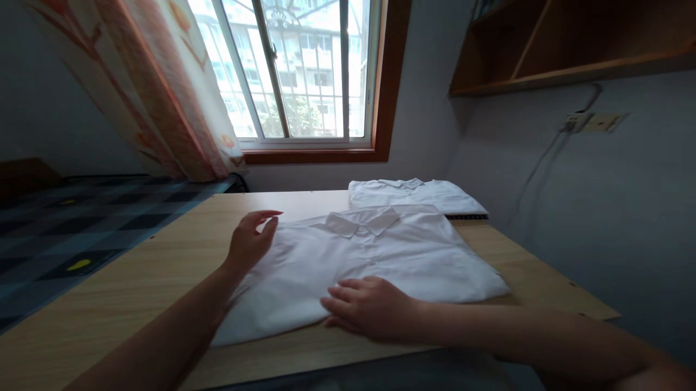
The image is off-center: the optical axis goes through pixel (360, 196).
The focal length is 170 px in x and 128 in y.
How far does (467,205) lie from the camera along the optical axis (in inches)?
22.19

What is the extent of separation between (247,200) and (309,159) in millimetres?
642

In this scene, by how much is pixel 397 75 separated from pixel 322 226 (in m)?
1.096

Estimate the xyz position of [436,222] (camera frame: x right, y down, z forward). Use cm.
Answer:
(20.5, 9.3, 47.1)

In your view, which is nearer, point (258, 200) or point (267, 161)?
point (258, 200)

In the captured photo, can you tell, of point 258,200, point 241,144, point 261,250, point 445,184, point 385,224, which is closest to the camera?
point 261,250

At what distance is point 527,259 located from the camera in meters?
0.390

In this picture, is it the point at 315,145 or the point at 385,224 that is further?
the point at 315,145

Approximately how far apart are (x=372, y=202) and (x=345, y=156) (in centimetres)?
74.0

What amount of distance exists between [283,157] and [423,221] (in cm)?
98.5

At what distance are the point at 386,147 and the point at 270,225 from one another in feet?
3.490

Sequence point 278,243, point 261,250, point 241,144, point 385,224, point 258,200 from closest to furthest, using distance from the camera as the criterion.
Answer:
1. point 261,250
2. point 278,243
3. point 385,224
4. point 258,200
5. point 241,144

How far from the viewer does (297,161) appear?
1129 millimetres

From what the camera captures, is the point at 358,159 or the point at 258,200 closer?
the point at 258,200

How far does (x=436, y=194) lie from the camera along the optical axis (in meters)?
0.635

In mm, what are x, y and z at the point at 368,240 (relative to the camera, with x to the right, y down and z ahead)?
(19, 141, 421)

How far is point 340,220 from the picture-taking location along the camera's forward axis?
477 millimetres

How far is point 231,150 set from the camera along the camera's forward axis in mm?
992

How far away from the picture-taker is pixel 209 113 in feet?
2.756

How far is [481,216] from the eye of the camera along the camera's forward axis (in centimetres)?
53.9

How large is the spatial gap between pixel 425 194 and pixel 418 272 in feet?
1.255

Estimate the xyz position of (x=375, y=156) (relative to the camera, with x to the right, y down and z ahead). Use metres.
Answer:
(0.109, -0.375, 1.217)

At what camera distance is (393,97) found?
989mm
